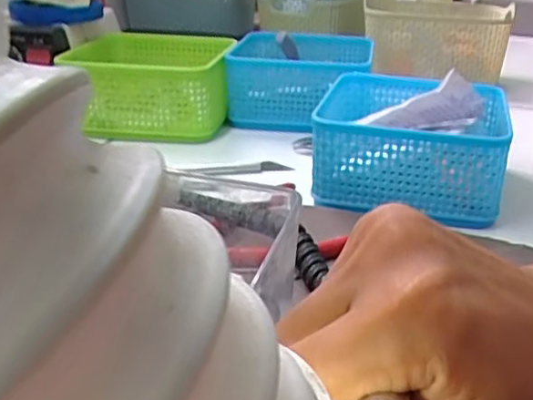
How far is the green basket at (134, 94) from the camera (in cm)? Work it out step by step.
Edge pixels: (54, 63), (226, 71)
Real size ~ 15.5 cm
Size in pixels = sqrt((226 - 54)**2 + (71 - 63)**2) = 172 px
Focal length ~ 640 px
Depth = focal length * real size / size in pixels = 640 * 15.5 / 172 = 57.7 cm
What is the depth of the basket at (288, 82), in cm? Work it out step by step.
Edge pixels: (225, 69), (371, 69)
Real size ~ 14.0 cm
Size in pixels = 371 - 225 = 146 px
Depth = focal length * real size / size in pixels = 640 * 14.0 / 146 = 61.4 cm
